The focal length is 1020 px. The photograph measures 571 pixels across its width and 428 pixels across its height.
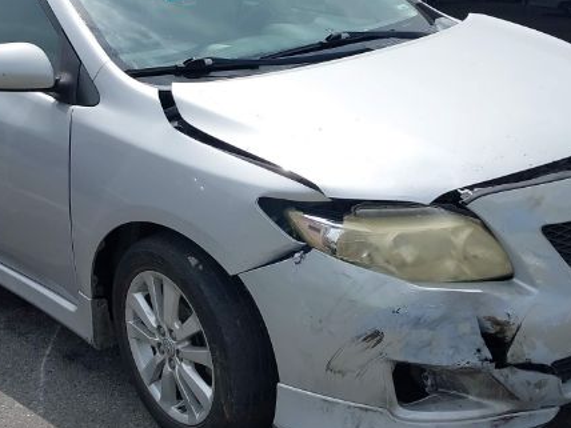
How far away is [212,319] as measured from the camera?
114 inches

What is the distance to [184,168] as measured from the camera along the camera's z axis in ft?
9.72

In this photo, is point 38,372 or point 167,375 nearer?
point 167,375

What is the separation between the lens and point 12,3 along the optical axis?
378 centimetres

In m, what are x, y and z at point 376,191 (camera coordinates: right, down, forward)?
(0.24, -0.06, 2.71)

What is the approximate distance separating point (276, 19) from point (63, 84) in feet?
2.82

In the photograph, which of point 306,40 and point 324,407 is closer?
point 324,407

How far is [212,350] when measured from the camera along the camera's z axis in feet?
9.66

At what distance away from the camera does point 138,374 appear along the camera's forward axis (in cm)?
336

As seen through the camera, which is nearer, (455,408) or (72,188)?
(455,408)

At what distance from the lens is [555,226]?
277cm

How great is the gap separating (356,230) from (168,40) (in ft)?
3.97

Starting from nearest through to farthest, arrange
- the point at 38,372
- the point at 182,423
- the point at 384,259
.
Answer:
1. the point at 384,259
2. the point at 182,423
3. the point at 38,372

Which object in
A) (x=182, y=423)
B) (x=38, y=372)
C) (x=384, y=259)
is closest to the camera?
(x=384, y=259)

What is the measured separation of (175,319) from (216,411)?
31cm

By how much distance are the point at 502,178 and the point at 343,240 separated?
476 mm

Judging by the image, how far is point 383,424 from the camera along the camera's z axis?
9.01 feet

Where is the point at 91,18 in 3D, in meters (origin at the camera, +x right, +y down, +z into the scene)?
(-0.67, -0.68, 3.50)

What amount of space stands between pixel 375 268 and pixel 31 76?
1383 millimetres

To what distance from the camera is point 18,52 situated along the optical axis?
331cm

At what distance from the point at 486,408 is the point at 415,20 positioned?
1.89 meters

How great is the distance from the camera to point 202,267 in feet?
9.66

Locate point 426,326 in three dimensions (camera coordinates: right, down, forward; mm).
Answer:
(363, 289, 2646)
